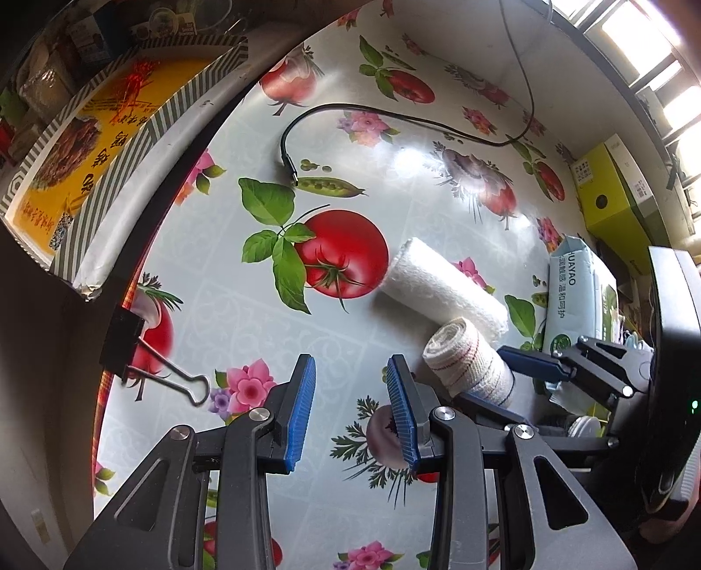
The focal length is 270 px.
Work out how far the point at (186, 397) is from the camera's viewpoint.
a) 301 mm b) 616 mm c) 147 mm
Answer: c) 147 mm
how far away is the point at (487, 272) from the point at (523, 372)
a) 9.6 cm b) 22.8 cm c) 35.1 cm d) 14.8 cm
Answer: a) 9.6 cm
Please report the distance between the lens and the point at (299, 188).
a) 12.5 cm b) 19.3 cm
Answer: b) 19.3 cm
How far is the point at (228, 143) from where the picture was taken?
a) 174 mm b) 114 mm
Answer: a) 174 mm
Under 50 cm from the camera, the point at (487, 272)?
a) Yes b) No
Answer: a) Yes
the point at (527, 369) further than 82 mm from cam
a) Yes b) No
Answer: a) Yes
